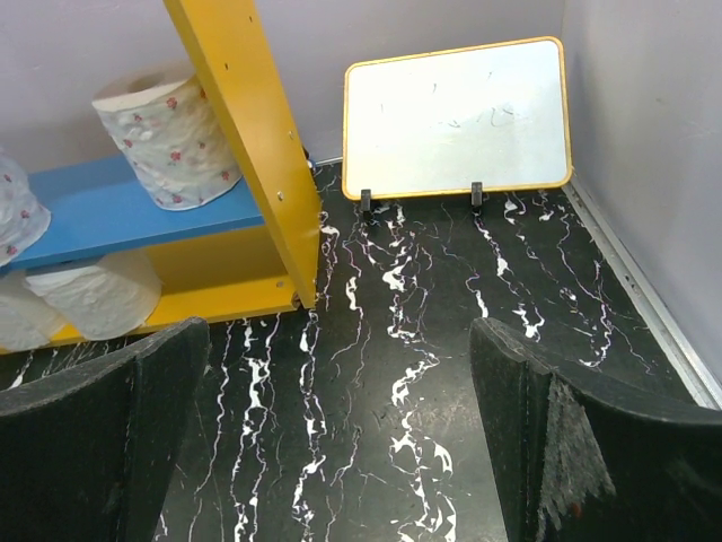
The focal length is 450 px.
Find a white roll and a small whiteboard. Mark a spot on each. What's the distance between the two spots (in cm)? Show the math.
White roll: pixel (156, 113), depth ≈ 38.8 cm
Small whiteboard: pixel (437, 123), depth ≈ 60.3 cm
Gap in the image plane ≈ 29.1 cm
Depth gap = 60.3 - 38.8 = 21.5 cm
Distance = √(gap in the image plane² + depth gap²) = √(29.1² + 21.5²) = 36.2 cm
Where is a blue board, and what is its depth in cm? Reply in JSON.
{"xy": [98, 203], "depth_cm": 51.0}
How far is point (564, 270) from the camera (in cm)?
48.8
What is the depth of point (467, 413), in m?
0.399
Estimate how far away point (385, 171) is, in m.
0.610
